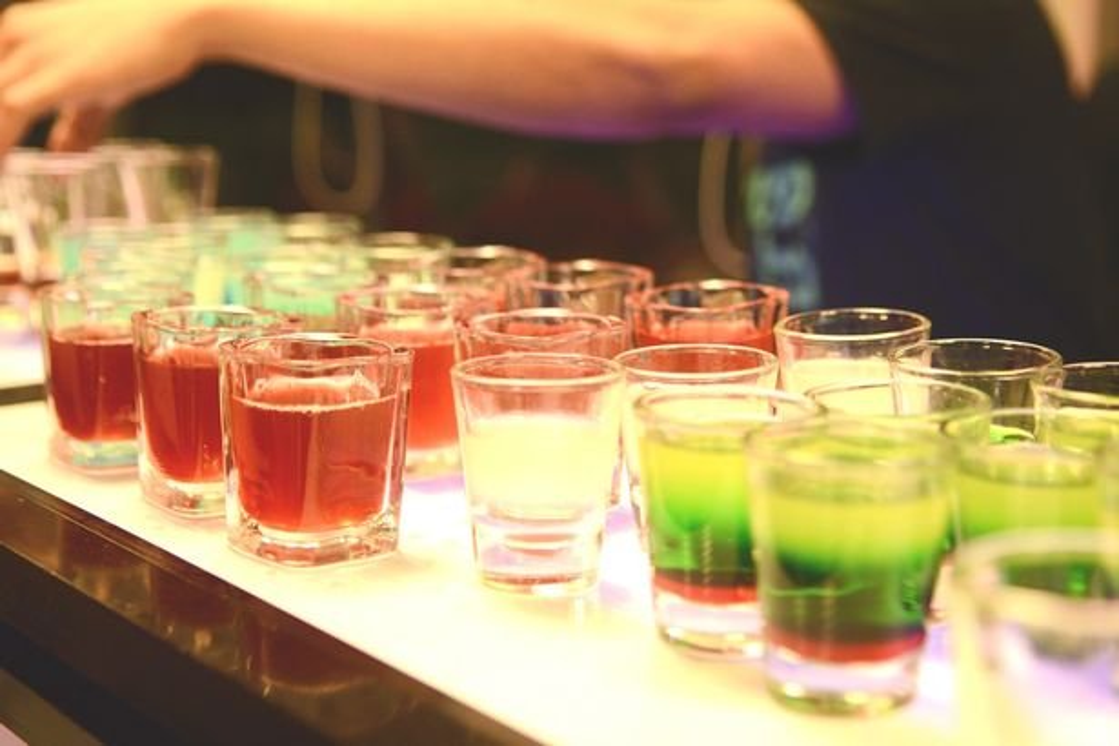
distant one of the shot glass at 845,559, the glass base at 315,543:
The glass base.
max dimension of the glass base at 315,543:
4.5 centimetres.
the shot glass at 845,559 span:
6.6 centimetres.
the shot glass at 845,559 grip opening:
4.1 centimetres.
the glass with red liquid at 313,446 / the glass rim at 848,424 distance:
15.5 centimetres.
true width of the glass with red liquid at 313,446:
4.8 centimetres.
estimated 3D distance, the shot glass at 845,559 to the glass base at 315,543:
17.1 centimetres.
